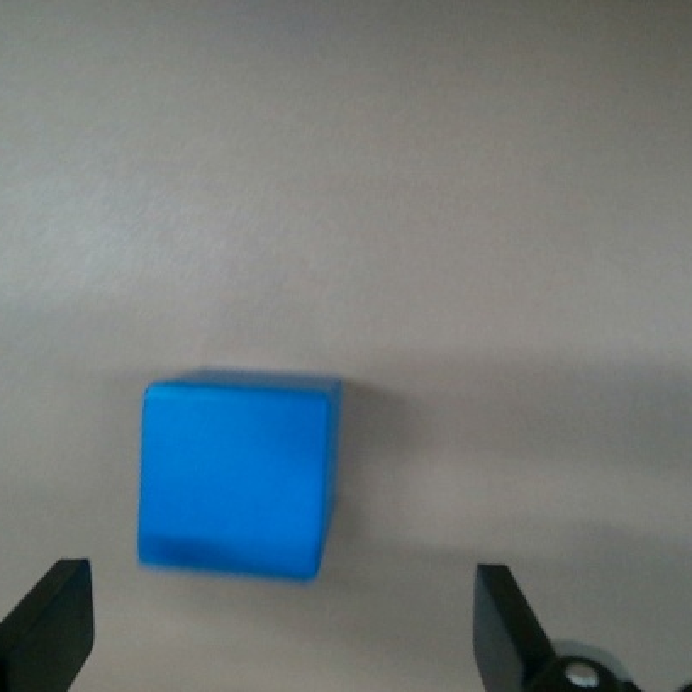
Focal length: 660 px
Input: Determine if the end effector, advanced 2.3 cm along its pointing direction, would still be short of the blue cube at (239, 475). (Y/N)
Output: N
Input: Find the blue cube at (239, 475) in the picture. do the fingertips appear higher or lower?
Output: lower
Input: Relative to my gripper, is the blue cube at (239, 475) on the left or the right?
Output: left
